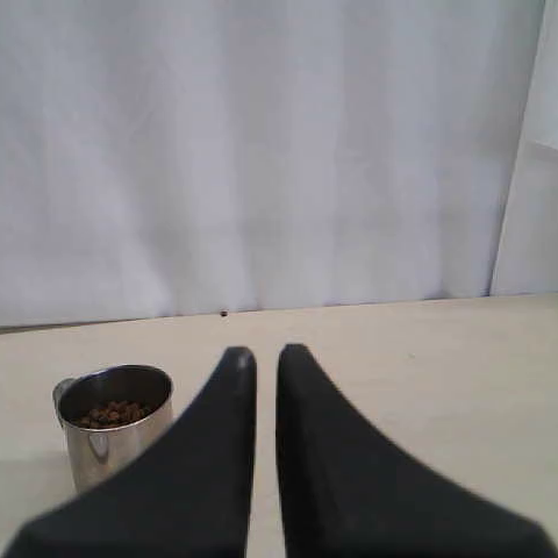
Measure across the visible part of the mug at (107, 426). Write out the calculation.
Real size: about 7.4 cm
Edges: (65, 437), (172, 410)
Size in pixels = sqrt((172 - 65)^2 + (437 - 410)^2) = 110 px
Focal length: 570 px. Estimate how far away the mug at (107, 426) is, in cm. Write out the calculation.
Distance from the camera = focal length * real size / size in pixels = 570 * 7.4 / 110 = 38.3 cm
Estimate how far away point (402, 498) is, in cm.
6.2
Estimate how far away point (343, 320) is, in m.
0.695
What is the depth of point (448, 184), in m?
0.702
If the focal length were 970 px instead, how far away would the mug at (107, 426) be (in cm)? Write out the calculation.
Distance from the camera = focal length * real size / size in pixels = 970 * 7.4 / 110 = 65.3 cm
